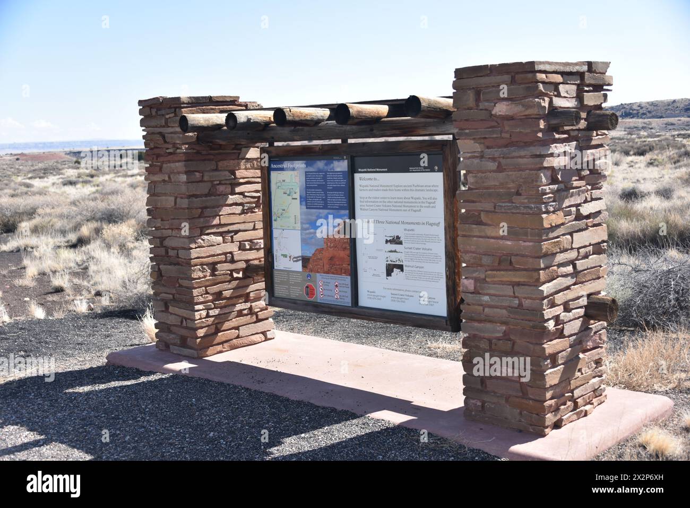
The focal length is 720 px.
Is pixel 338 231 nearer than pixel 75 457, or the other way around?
pixel 75 457

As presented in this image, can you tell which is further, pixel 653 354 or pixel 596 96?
pixel 653 354

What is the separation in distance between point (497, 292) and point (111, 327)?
259 inches

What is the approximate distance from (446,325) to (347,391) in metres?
1.08

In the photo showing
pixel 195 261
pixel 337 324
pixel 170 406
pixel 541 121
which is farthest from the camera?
pixel 337 324

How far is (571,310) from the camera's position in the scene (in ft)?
16.7

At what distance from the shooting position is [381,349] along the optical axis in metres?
7.43

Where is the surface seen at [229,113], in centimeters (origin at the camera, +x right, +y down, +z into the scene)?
(-99, -120, 618)

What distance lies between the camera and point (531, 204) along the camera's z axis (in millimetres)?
4703

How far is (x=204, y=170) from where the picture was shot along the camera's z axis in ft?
23.5

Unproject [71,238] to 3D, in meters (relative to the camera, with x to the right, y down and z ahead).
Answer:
(-6.97, -0.39, 18.36)

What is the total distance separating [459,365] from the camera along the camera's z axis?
6.76 metres

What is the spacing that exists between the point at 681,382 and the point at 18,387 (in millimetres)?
6086

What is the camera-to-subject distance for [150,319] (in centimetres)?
944

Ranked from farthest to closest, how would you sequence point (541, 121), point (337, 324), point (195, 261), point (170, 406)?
1. point (337, 324)
2. point (195, 261)
3. point (170, 406)
4. point (541, 121)

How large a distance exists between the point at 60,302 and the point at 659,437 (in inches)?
388

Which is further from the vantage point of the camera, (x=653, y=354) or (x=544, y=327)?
(x=653, y=354)

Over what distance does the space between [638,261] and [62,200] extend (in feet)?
67.2

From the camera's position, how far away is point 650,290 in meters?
8.36

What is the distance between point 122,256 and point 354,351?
369 inches

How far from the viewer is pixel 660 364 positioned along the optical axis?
6484mm

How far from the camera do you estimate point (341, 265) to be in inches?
261
